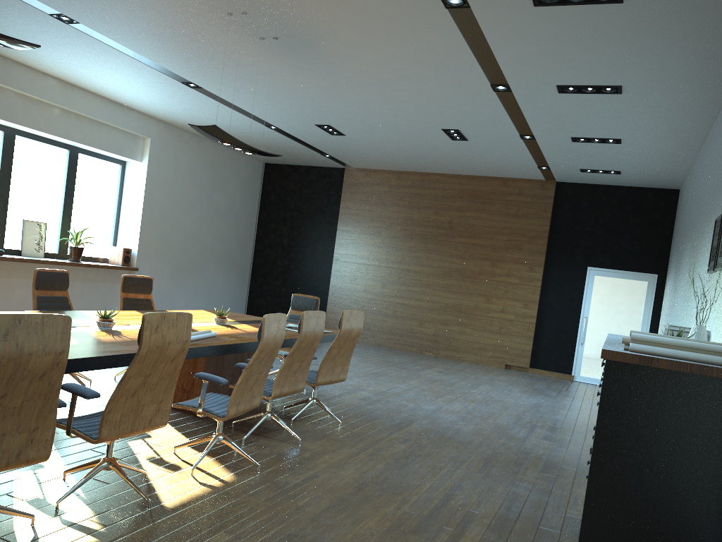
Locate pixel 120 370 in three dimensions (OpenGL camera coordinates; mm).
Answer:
(-2792, -814, -7243)

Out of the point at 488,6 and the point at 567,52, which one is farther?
the point at 567,52

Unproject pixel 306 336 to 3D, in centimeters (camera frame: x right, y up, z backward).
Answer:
(-44, -30, -506)

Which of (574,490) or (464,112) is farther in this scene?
(464,112)

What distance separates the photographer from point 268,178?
14389 mm

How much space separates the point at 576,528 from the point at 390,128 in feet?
22.3

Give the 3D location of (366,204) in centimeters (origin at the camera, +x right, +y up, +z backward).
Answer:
(11, 204, -1335)

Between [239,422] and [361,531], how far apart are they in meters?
2.10

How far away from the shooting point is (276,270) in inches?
563

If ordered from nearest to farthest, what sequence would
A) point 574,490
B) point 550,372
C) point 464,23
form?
point 574,490 → point 464,23 → point 550,372

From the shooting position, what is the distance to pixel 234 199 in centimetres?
1358

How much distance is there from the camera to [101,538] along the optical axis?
3117mm

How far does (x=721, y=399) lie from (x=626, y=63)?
365cm

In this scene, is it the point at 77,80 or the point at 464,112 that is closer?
the point at 464,112

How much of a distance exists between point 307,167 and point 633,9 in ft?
32.5

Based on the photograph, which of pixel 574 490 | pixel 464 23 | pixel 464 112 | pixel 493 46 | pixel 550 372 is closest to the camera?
pixel 574 490

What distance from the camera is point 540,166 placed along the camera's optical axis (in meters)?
10.8

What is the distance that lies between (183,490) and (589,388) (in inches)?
347

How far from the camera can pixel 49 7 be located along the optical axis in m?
6.30

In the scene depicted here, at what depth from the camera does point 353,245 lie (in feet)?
44.2

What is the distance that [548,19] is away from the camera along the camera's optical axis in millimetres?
5056

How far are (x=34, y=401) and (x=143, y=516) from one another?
994 mm

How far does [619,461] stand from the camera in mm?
3551
